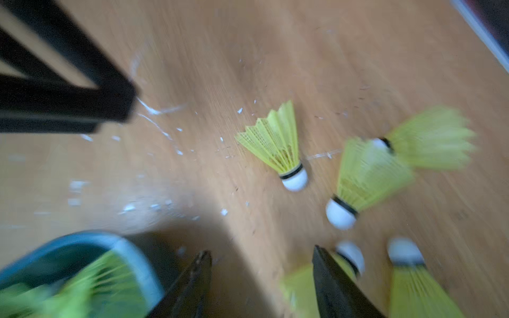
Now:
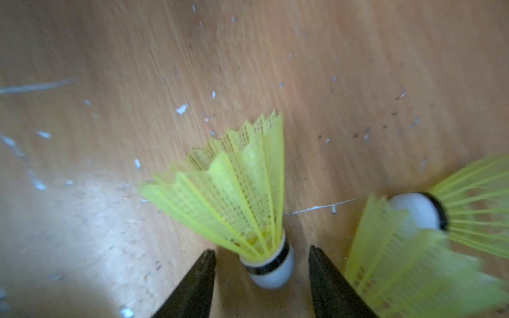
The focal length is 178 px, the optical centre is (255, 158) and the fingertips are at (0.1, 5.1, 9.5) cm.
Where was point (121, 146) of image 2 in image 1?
[213, 132]
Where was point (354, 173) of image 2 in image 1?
[339, 135]
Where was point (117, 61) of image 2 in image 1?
[207, 92]
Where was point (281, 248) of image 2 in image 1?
[298, 166]
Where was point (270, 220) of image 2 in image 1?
[291, 145]
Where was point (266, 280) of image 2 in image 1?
[290, 183]
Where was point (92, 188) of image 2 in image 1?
[202, 152]
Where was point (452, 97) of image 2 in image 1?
[400, 84]
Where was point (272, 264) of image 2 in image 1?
[292, 173]
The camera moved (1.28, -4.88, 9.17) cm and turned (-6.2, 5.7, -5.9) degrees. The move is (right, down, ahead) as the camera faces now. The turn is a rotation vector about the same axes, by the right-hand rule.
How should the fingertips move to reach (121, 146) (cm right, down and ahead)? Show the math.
Same point in image 1: (213, 132)
Lens distortion: small
Without the rotation = (213, 132) rotated by (6.2, -5.7, 5.9) degrees = (197, 105)
Disparity in x = 197 − 121 = 76 px
Pixels from centre = 197 − 255 = -58 px
Depth = (focal length × move right − pixels from centre × move ahead) ÷ disparity = (178 × 1.28 − (-58) × 9.17) ÷ 76 = (227.84 − (-531.86)) ÷ 76 = 759.7 ÷ 76 = 10.0 cm
Right of the camera = (x − centre x) × depth ÷ focal length = (121 − 255) × 10.0 ÷ 178 = -7.5 cm
Down from the camera = (y − centre y) × depth ÷ focal length = (146 − 158) × 10.0 ÷ 178 = -0.7 cm
Offset = (right, down, depth) − fingertips = (-7.5, -0.7, 10.0) − (0.1, 5.1, 9.5) = (-7.6, -5.8, 0.5) cm
Between the fingers? no
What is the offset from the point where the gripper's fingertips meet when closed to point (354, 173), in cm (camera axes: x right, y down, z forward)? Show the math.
Same point in image 1: (339, 135)
Lens distortion: small
Without the rotation = (339, 135) rotated by (6.2, -5.7, 5.9) degrees = (322, 124)
Disparity in y = 124 − 173 = -49 px
Pixels from centre = 124 − 158 = -34 px
Depth = (focal length × move down − pixels from centre × move ahead) ÷ disparity = (178 × (-4.88) − (-34) × 9.17) ÷ (-49) = (-868.64 − (-311.78)) ÷ (-49) = -556.86 ÷ (-49) = 11.4 cm
Right of the camera = (x − centre x) × depth ÷ focal length = (354 − 255) × 11.4 ÷ 178 = 6.3 cm
Down from the camera = (y − centre y) × depth ÷ focal length = (173 − 158) × 11.4 ÷ 178 = 1.0 cm
Offset = (right, down, depth) − fingertips = (6.3, 1.0, 11.4) − (0.1, 5.1, 9.5) = (6.2, -4.1, 1.9) cm
Between the fingers? no
